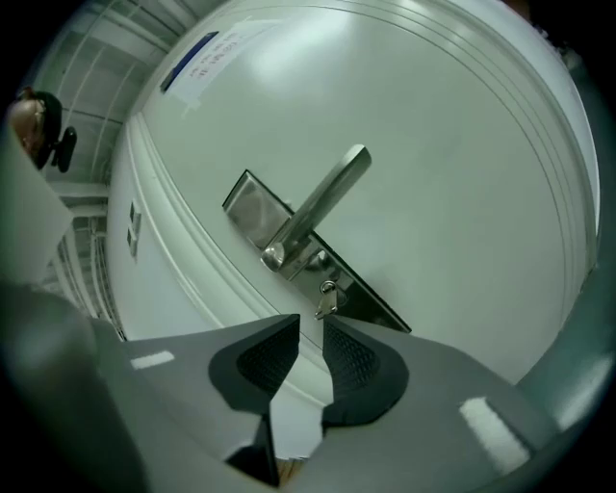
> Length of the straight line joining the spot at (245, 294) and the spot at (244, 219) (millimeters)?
Around 115 millimeters.
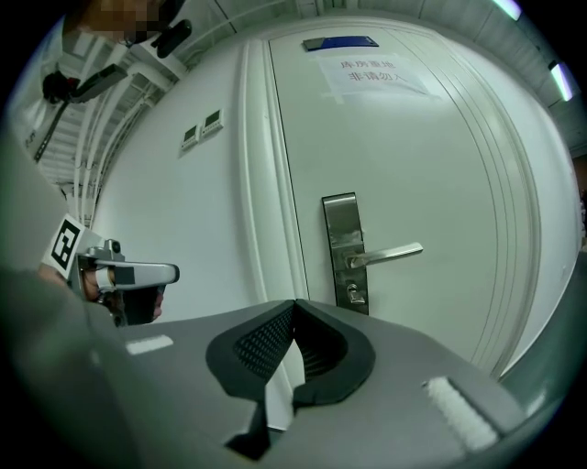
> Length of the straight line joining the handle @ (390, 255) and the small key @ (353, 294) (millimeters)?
Around 117 millimeters.
